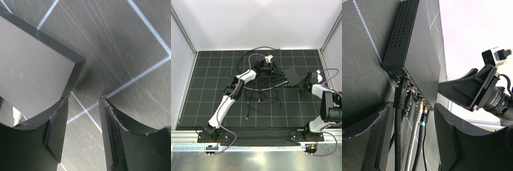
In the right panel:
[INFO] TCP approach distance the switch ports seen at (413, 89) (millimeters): 25
